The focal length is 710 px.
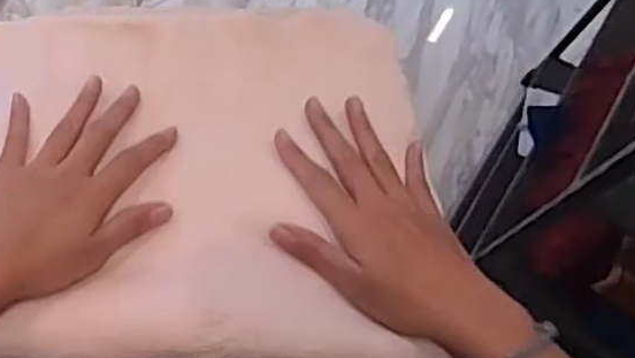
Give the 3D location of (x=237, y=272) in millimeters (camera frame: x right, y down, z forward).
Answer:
(-52, 60, 457)

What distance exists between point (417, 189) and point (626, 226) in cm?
22.4

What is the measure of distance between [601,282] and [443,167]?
520 mm

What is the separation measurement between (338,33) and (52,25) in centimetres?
21.9

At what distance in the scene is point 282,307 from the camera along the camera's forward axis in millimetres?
444

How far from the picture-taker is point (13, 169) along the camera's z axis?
1.480 ft

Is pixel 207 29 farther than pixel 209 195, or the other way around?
pixel 207 29

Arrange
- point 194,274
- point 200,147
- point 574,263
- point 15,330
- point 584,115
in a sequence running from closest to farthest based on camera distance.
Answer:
point 15,330
point 194,274
point 200,147
point 574,263
point 584,115

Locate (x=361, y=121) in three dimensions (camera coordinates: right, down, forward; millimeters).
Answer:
(29, -41, 522)

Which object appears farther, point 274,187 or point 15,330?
point 274,187

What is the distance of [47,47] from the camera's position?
51.4cm

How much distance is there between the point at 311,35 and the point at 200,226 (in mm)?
174

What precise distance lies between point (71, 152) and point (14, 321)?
125 mm

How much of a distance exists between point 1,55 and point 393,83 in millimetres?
298

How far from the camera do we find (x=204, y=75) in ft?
1.760

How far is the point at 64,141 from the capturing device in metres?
0.476

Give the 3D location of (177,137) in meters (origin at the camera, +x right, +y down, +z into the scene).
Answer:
(-0.102, -0.030, 0.512)

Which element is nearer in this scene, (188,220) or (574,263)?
(188,220)

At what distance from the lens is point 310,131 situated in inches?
20.44

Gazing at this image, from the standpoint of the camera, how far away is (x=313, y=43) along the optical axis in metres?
0.548

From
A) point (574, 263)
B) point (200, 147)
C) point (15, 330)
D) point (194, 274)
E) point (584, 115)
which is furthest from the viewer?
point (584, 115)

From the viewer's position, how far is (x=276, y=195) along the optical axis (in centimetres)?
49.4

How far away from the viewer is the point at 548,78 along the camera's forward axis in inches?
49.72
